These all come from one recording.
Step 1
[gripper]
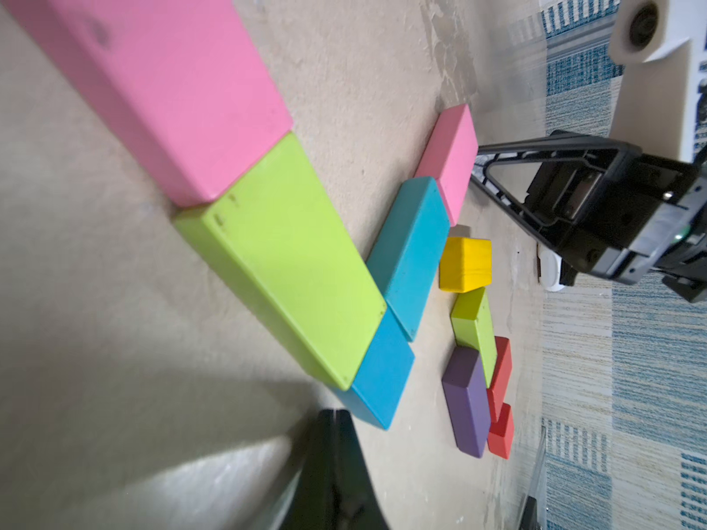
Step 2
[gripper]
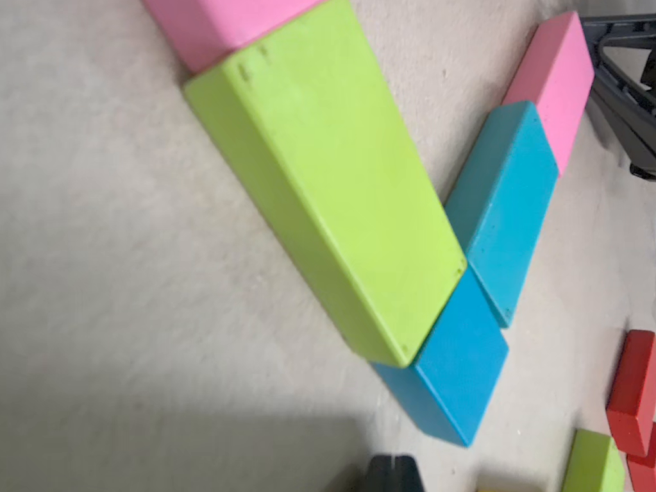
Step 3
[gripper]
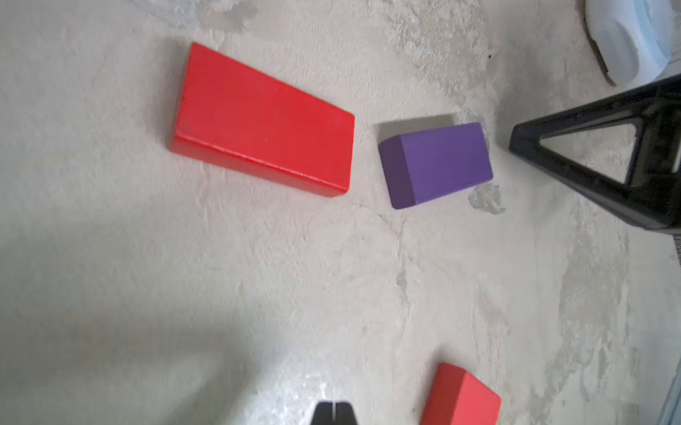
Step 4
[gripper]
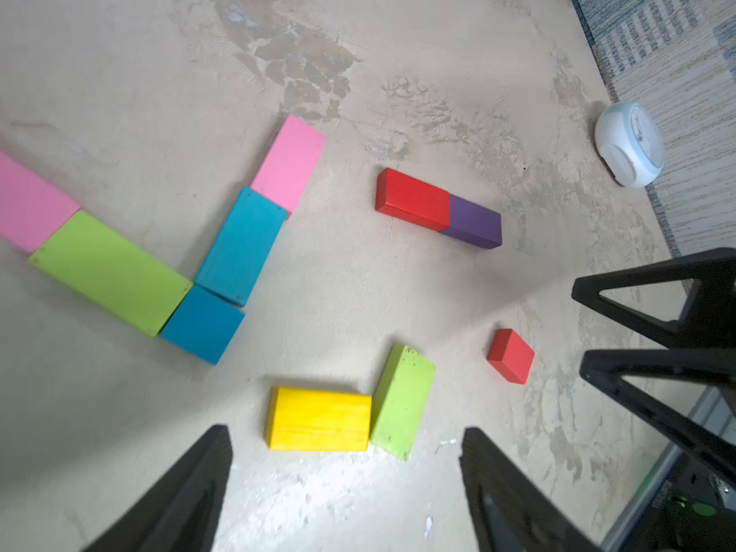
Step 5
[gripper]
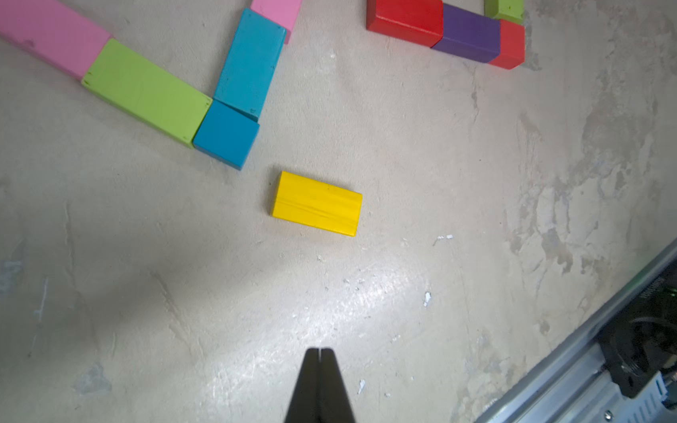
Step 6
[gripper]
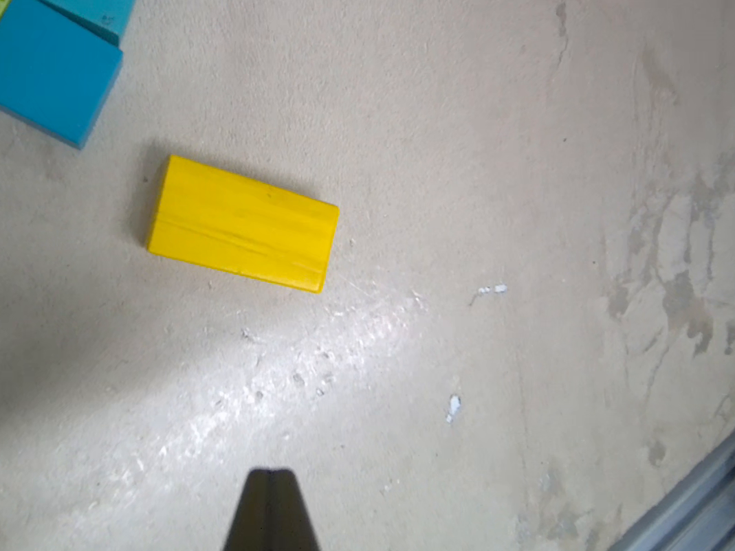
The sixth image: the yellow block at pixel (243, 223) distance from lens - 139 mm
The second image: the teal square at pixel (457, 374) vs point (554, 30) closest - the teal square at pixel (457, 374)
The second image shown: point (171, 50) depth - 66 mm
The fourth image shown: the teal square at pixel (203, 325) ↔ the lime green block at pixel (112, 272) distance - 46 mm
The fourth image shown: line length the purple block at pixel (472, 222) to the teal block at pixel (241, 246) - 187 mm
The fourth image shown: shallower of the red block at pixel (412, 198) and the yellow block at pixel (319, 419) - the yellow block
